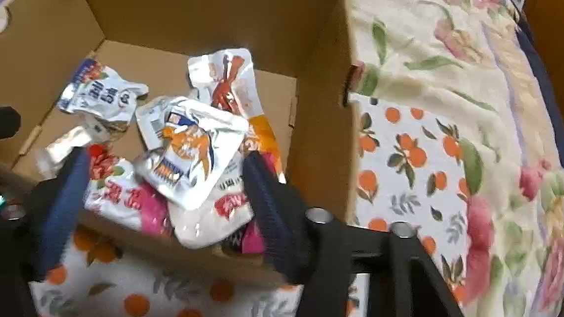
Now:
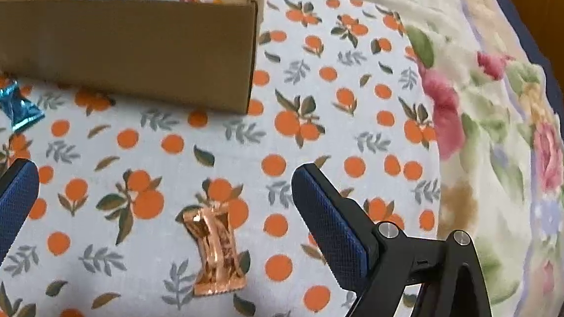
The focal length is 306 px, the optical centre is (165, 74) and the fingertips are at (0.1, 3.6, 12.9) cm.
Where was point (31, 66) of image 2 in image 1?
[21, 178]
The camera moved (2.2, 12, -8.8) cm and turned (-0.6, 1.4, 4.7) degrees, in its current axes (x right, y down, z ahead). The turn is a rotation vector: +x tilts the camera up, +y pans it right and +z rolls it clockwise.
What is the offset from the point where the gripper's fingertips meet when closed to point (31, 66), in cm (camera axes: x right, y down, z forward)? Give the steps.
Match in image 1: (21, 178)
Lens distortion: too large to triangulate
Depth ~ 32.3 cm
Right of the camera ~ -15.1 cm
Down from the camera ~ -1.0 cm
Offset = (right, down, depth) - fingertips = (-15.1, -1.0, 32.3) - (0.1, 3.6, 12.9) = (-15.2, -4.6, 19.4) cm
If I closed now, would that point be between the fingertips? no
